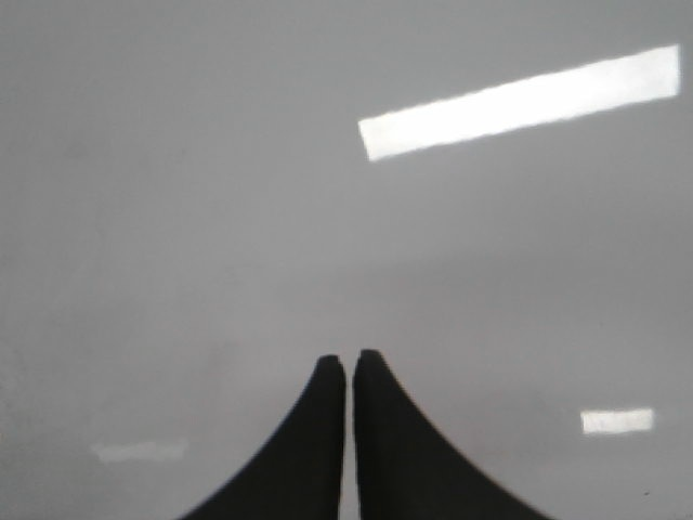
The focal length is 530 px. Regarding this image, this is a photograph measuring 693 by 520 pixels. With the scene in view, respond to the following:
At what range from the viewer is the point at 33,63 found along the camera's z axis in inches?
14.21

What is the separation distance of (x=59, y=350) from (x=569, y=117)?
0.313 metres

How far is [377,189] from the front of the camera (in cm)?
28.4

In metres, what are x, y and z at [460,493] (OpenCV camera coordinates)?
(0.014, 0.030, 0.066)

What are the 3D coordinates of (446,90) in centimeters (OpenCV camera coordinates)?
(5.1, -8.4, 28.3)

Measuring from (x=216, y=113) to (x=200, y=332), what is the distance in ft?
0.422

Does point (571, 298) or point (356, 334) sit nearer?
point (571, 298)

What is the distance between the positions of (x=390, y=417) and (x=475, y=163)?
0.685 feet

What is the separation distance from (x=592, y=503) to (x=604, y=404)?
0.043m

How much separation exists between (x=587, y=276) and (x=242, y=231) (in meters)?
0.181

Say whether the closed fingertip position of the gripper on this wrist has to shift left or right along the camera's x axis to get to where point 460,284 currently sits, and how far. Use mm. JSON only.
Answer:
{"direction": "right", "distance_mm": 54}

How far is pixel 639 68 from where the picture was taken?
0.261 m

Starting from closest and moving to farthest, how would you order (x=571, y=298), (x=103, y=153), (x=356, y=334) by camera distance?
(x=571, y=298) < (x=356, y=334) < (x=103, y=153)

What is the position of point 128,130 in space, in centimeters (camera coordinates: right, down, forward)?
(-13.8, -7.3, 33.0)

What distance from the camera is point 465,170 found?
10.79 inches

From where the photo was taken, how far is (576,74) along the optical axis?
26.8 centimetres

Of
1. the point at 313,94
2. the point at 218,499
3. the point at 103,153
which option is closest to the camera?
the point at 218,499

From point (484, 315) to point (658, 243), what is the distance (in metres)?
0.086

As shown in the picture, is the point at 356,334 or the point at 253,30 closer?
the point at 356,334

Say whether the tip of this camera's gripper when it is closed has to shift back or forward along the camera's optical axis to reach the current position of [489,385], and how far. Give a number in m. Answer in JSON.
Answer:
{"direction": "forward", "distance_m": 0.138}

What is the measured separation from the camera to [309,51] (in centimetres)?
30.8

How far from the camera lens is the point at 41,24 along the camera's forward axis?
36.5 centimetres

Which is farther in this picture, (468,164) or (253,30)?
(253,30)

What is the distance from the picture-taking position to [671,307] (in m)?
0.243

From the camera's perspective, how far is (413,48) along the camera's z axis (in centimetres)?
29.2

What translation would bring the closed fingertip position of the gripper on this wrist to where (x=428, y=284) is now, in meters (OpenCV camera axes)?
(0.039, -0.014, 0.152)

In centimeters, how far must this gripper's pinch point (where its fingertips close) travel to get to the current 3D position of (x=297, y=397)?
16.9
